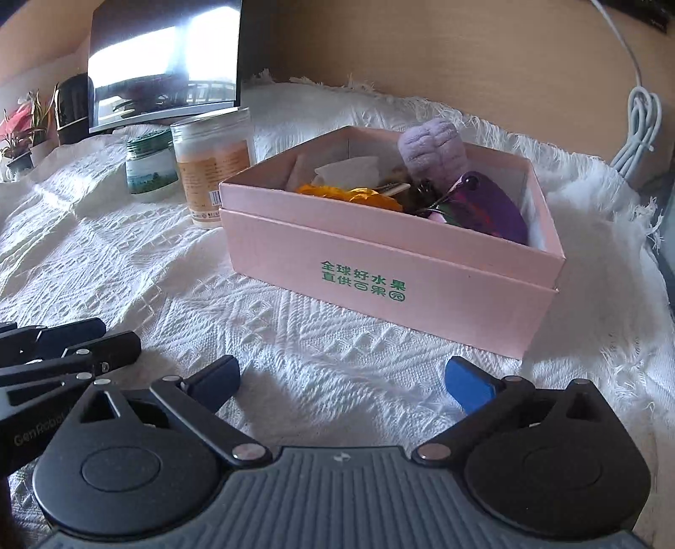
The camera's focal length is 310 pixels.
At what distance from the camera does the point at x=238, y=126 appear? Measure in inches.
Answer: 8.9
which one closer to camera, the point at x=231, y=295 or the point at x=185, y=457?
Answer: point at x=185, y=457
Am I right that the point at x=171, y=496 is closer to the camera than the point at x=395, y=441, or not? Write 1 for yes and 0 for no.
Answer: 1
Measure how far the point at x=231, y=295 and the point at x=185, y=457 are from each other. Measure in inches.
Answer: 6.1
How far into the scene is the point at x=160, y=170, counting from the camera? Measure in inches.
Answer: 12.1
